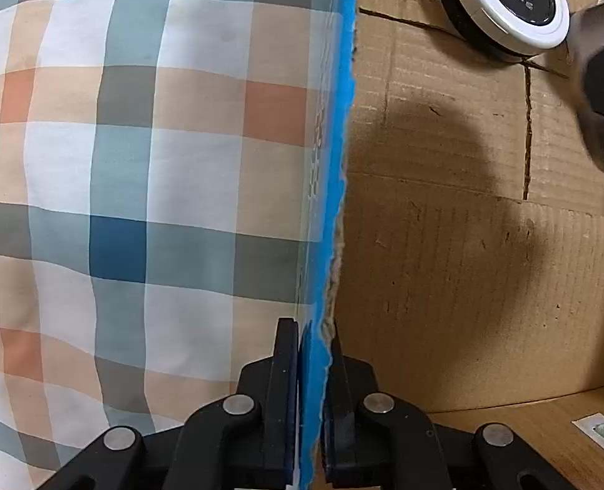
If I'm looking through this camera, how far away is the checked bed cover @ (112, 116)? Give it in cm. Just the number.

16.5

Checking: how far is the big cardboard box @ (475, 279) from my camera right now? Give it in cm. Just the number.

18.6

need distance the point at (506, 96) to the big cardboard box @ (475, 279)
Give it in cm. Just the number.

10.2

